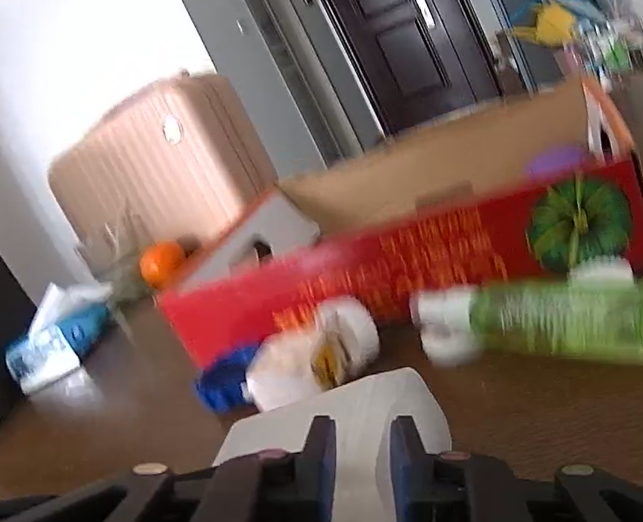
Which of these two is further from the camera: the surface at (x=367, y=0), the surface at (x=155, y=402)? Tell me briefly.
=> It's the surface at (x=367, y=0).
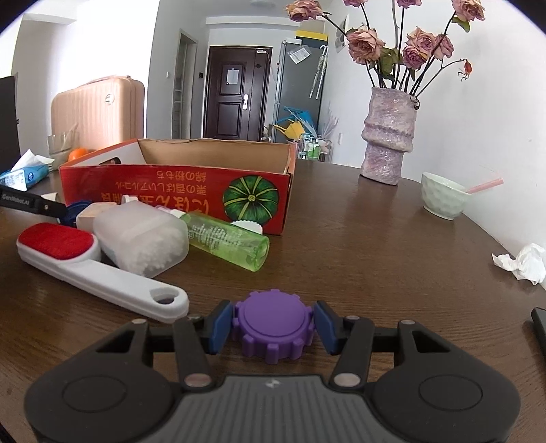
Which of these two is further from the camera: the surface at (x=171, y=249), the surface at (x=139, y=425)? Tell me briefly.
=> It's the surface at (x=171, y=249).
